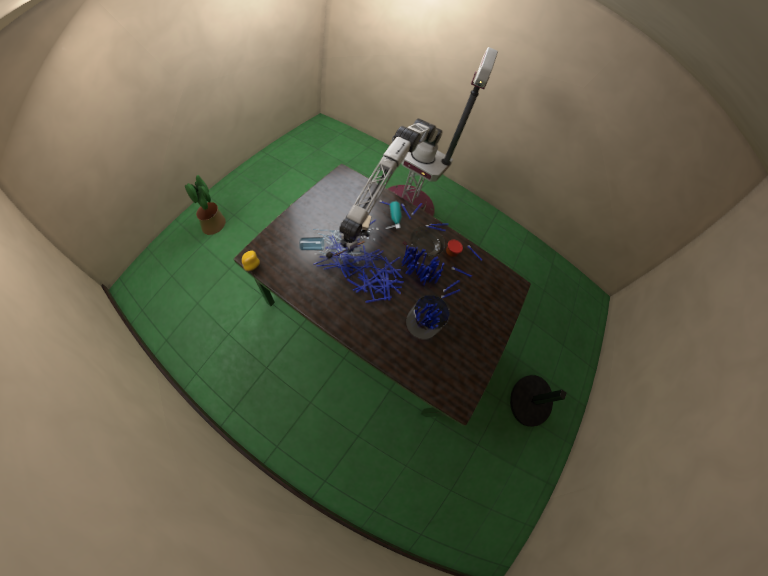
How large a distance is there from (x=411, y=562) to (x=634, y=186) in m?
3.52

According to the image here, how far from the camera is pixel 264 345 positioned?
6.920ft

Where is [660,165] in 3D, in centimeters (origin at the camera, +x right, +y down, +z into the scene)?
(235.7, -104.4, 157.9)

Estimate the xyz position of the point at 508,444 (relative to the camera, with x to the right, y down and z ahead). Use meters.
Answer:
(1.020, 1.282, 2.045)

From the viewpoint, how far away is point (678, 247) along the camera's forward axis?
1891mm

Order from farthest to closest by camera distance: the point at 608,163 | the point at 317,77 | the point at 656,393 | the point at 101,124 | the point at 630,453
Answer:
the point at 317,77 > the point at 608,163 > the point at 656,393 > the point at 630,453 > the point at 101,124

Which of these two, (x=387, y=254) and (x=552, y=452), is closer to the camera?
(x=387, y=254)

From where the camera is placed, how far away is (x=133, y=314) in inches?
77.73

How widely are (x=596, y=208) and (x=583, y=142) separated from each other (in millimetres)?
704

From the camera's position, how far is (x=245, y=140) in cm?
267.9

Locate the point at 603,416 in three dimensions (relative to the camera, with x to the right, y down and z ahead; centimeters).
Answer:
(195.2, 114.3, 195.1)

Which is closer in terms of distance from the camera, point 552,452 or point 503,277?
point 503,277

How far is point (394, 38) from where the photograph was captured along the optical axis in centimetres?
215.6

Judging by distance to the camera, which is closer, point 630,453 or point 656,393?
point 630,453

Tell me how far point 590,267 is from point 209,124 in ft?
14.04

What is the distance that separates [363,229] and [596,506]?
2.61 metres

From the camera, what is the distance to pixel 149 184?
1920 millimetres

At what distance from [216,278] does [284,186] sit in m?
1.17

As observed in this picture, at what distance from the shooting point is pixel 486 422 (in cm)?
210.8

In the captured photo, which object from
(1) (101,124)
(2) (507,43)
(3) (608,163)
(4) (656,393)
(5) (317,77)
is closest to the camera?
(1) (101,124)

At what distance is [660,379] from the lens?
1.52 m

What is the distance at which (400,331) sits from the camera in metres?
1.55

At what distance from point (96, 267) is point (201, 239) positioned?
1.11 meters
